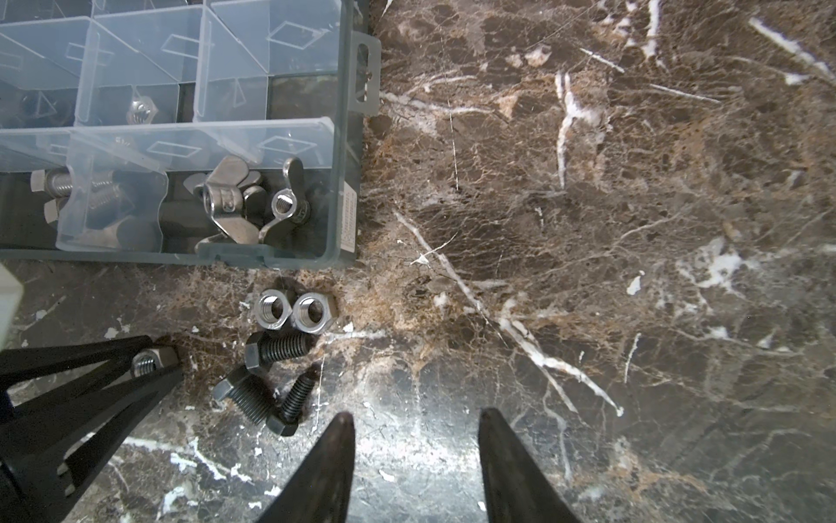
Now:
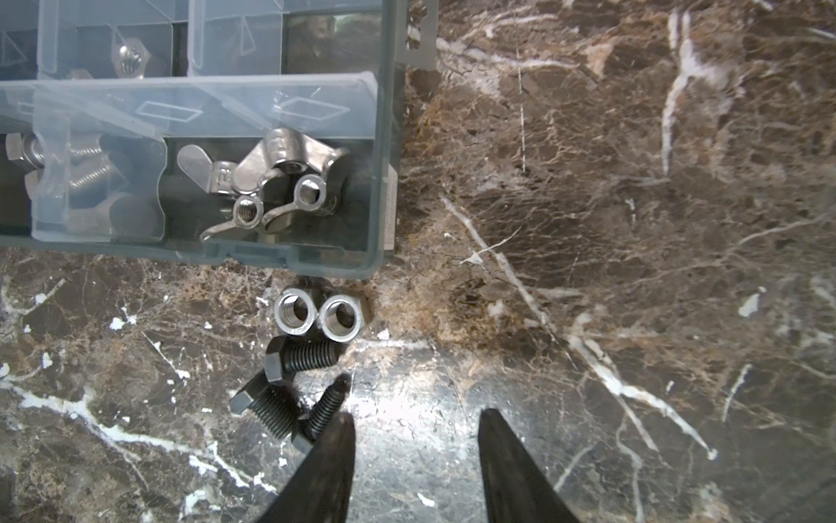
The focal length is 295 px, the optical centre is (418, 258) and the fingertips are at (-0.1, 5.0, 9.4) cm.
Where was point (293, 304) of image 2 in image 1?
[271, 304]
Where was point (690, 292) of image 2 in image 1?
[589, 277]
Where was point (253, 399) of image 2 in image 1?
[233, 386]
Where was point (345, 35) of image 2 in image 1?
[319, 91]
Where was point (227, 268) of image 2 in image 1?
[215, 278]
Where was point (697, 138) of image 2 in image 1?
[583, 161]
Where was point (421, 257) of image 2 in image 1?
[379, 261]
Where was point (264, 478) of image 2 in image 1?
[240, 469]
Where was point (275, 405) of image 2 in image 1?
[252, 393]
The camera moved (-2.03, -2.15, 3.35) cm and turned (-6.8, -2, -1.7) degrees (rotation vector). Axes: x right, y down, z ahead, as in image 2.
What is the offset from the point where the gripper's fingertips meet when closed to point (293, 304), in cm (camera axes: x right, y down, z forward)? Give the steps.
Match in image 1: (271, 304)
Lens distortion: small
Without the rotation = (271, 304) rotated by (6.8, 2, 1.7) degrees = (284, 264)
Shift in y = 264 - 304 = -40 px
Pixels from centre = 264 - 258 = 6 px
Depth = (focal length · move down - pixels from centre · move ahead) / shift = (295 · (-2.15) - 6 · 3.35) / (-40) = (-634.25 - 20.1) / (-40) = -654.35 / (-40) = 16.4 cm
Right of the camera ≈ -7.0 cm
Down from the camera ≈ 2.4 cm
From the fingertips = (right, down, depth) - fingertips = (-7.0, 2.4, 16.4) - (-0.1, 5.0, 9.4) = (-6.9, -2.6, 7.0) cm
Would the fingertips close on that exact spot? no
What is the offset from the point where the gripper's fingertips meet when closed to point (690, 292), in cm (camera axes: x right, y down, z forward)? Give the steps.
Match in image 1: (589, 277)
Lens distortion: small
Without the rotation = (589, 277) rotated by (6.8, 2, 1.7) degrees = (603, 247)
Shift in x = 603 - 690 = -87 px
Pixels from centre = 603 - 418 = 185 px
Depth = (focal length · move right - pixels from centre · move ahead) / shift = (295 · (-2.03) - 185 · 3.35) / (-87) = (-598.85 - 619.75) / (-87) = -1218.6 / (-87) = 14.0 cm
Right of the camera = (x - centre x) · depth / focal length = (690 - 418) · 14.0 / 295 = 12.9 cm
Down from the camera = (y - centre y) · depth / focal length = (292 - 258) · 14.0 / 295 = 1.6 cm
From the fingertips = (right, down, depth) - fingertips = (12.9, 1.6, 14.0) - (-0.1, 5.0, 9.4) = (13.0, -3.4, 4.6) cm
Would the fingertips close on that exact spot? no
